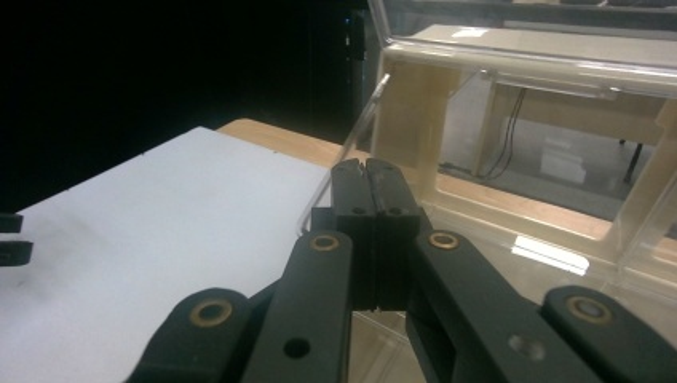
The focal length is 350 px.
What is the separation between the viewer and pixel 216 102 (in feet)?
4.461

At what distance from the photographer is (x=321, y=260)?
2.75 inches

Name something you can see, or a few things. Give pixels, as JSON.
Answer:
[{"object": "clear box", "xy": [513, 72]}]

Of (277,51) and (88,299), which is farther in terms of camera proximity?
(277,51)

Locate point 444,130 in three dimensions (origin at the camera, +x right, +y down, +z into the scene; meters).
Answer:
(0.071, -0.041, 0.230)

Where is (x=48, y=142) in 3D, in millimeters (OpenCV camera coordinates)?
(-784, -131, 933)

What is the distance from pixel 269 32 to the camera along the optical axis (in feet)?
4.162

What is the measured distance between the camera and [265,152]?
0.588m

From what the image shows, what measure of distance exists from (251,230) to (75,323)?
0.638ft

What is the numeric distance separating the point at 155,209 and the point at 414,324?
48.0cm

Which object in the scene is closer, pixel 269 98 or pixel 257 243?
pixel 257 243

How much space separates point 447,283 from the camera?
0.202 ft

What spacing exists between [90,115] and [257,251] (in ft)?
2.999

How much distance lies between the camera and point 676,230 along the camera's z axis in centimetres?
18.5

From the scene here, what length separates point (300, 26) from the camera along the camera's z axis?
1.221 meters

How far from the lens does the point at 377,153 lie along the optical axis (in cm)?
17.6

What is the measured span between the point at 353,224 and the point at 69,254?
46.9cm

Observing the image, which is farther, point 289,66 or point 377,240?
point 289,66
